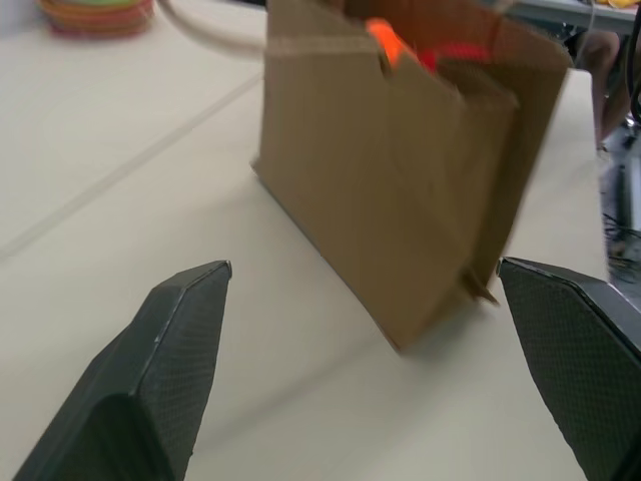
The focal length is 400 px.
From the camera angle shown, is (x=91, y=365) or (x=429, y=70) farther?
(x=429, y=70)

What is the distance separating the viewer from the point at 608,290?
2.78 inches

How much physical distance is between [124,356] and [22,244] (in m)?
0.274

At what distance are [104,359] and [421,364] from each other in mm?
191

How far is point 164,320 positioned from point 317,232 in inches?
8.35

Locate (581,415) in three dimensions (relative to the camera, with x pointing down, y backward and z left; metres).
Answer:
(0.031, -0.069, -0.046)

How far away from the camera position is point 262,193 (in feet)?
1.082

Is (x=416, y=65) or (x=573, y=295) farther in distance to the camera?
(x=416, y=65)

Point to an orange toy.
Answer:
[386,41]

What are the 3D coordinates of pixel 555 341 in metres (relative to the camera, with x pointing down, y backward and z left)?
(0.019, -0.077, -0.046)

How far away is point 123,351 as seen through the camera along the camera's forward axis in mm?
62

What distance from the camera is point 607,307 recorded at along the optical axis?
0.219ft

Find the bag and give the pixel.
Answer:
[401,200]

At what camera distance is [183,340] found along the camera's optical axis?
6.9cm

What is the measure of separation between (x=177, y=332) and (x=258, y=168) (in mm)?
260

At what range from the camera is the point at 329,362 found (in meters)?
0.224

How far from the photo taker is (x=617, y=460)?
6.3 cm

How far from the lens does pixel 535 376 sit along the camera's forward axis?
0.282 feet

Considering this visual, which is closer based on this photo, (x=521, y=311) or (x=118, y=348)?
(x=118, y=348)
